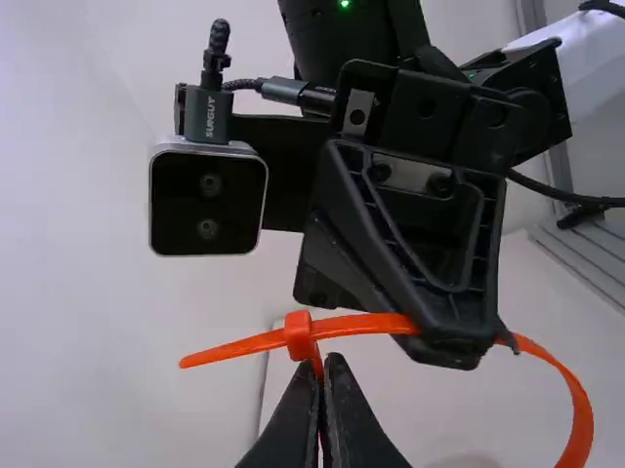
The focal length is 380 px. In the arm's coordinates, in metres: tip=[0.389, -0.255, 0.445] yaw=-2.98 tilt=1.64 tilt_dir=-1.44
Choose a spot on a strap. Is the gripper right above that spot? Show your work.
Strap: pixel (300, 333)
Spot straight below the gripper: below the picture
Gap right in the picture ~ 0.005 m
Gap up in the picture ~ -0.011 m (as if seen from straight overhead; perspective puts the point's pixel above the landing spot)
Picture right, in the arm's axes = (cos(yaw), sin(yaw)) = (cos(-2.98), sin(-2.98)) = (-0.987, -0.161)
Picture up, in the arm's axes = (-sin(yaw), cos(yaw)) = (0.161, -0.987)
Move = gap right * picture right + gap up * picture up = 0.005 * (-0.987, -0.161) + (-0.011) * (0.161, -0.987) = (-0.007, 0.010) m
Goal = tip + move = (0.389, -0.255) + (-0.007, 0.010) = (0.382, -0.245) m
Distance to move = sqrt((-0.007)**2 + 0.010**2) = 0.012 m
Lined up (within 0.02 m)? 0.012 < 0.02, so yes
